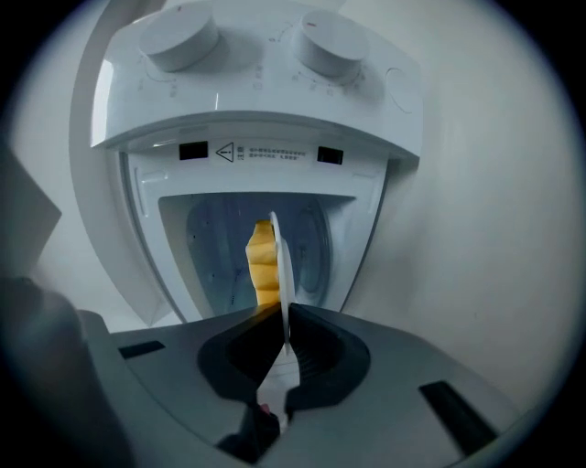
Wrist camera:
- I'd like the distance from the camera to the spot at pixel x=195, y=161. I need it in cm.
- Somewhere near 8.0 centimetres.
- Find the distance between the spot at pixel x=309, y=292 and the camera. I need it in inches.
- Maybe 10.2 inches.
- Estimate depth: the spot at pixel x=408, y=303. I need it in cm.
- I'd estimate 10.9 centimetres.
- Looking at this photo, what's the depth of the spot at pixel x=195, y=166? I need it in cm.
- Somewhere near 8.2 centimetres.
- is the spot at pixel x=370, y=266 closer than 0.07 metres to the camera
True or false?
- false
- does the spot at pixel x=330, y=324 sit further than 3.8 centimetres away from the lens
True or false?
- true
